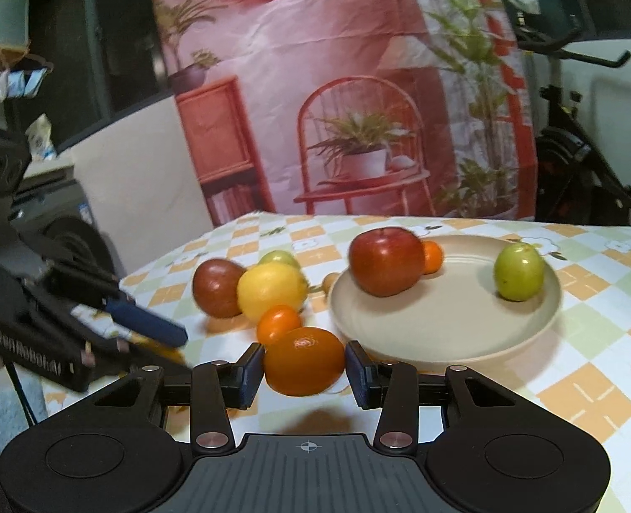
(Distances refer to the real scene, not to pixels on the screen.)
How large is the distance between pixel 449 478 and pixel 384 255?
217mm

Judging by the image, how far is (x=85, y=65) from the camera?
1047 mm

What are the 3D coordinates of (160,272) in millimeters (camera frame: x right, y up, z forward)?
(-276, -26, 512)

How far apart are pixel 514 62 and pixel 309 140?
872 millimetres

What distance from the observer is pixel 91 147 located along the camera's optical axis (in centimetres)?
109.8

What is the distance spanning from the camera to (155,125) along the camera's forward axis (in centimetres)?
111.6

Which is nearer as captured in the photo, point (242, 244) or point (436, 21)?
point (242, 244)

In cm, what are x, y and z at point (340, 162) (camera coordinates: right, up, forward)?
(8.0, 29.6, 95.6)

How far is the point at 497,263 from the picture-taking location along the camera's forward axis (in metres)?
0.224

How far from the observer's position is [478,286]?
0.838 feet

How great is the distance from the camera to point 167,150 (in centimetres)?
116.0

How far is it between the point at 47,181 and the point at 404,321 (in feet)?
4.779

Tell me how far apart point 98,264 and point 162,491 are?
1441 millimetres

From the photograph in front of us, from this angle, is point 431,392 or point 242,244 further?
point 242,244

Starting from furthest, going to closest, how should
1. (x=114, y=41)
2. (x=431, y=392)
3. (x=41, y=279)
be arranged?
(x=114, y=41), (x=41, y=279), (x=431, y=392)

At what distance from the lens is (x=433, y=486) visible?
4.1 cm

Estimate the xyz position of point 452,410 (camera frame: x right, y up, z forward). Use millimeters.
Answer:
(37, -41, 71)

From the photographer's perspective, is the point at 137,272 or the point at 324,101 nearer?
the point at 137,272

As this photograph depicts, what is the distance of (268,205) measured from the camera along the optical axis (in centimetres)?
98.0

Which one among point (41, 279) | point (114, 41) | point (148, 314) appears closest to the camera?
point (41, 279)

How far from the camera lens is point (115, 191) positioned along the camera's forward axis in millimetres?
1185

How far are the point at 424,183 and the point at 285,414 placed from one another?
97.3 cm

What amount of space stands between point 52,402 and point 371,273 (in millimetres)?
359
